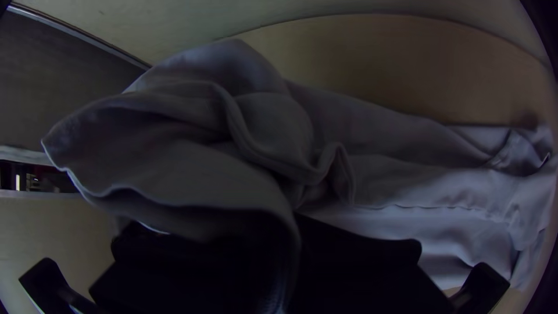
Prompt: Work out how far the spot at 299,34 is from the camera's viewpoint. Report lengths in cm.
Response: 22.7 cm

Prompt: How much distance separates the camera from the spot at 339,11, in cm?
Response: 21.7 cm

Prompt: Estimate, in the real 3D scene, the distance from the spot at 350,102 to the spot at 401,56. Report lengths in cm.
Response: 12.2 cm

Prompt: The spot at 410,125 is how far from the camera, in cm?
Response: 14.3 cm

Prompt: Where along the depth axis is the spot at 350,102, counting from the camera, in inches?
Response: 5.7 in

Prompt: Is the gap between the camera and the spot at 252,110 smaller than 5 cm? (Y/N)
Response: N

